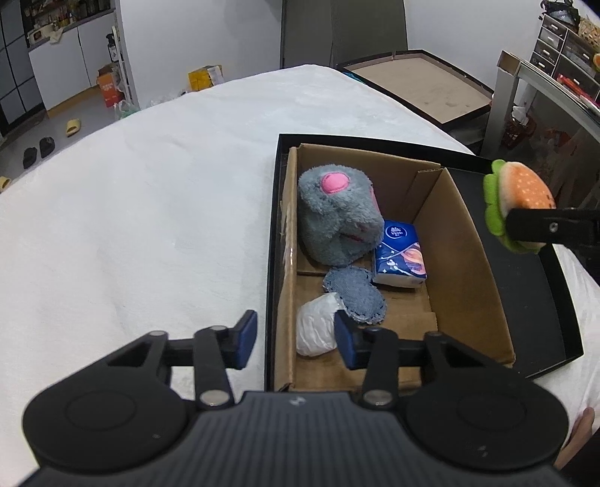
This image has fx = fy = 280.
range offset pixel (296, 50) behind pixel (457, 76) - 657 mm.
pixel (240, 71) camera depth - 1384 mm.
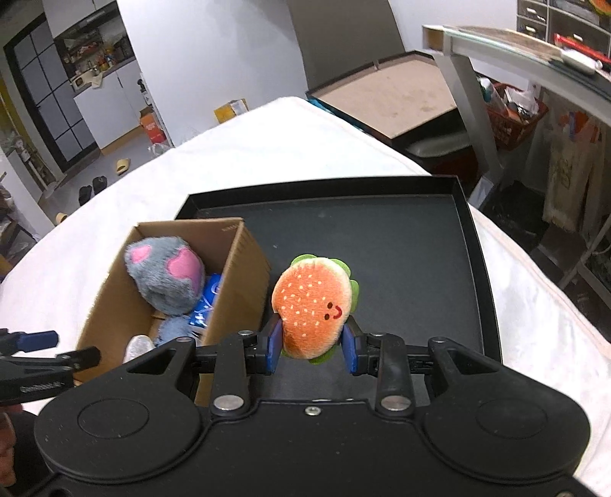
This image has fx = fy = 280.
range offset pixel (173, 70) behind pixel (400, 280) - 865 mm.
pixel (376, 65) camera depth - 695 mm.
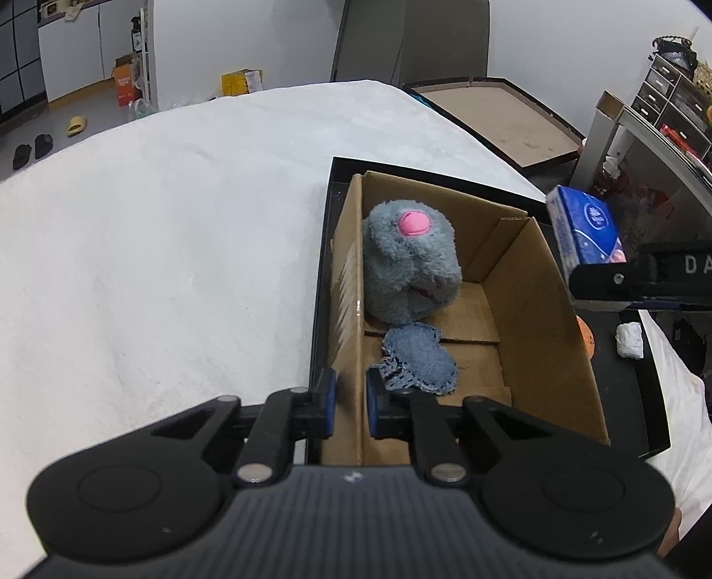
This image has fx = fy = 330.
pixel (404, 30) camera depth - 605 mm.
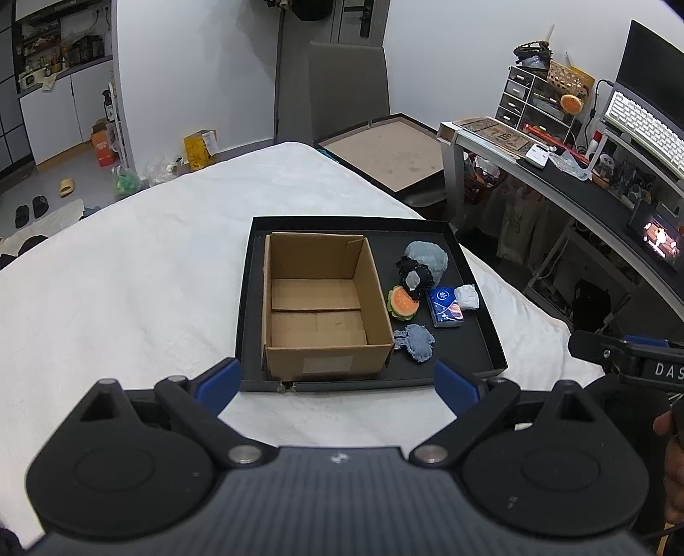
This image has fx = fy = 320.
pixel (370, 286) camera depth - 468 mm.
